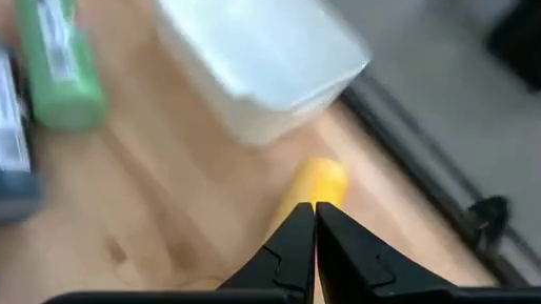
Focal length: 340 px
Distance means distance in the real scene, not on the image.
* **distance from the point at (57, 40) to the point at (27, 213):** 14.0cm.
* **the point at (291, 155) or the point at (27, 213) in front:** The point at (27, 213).
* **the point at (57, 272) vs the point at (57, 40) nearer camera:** The point at (57, 272).
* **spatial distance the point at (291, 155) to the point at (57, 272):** 21.3cm.
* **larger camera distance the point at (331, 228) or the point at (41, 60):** The point at (41, 60).
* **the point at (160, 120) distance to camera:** 32.2cm.
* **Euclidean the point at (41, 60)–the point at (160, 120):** 9.9cm.
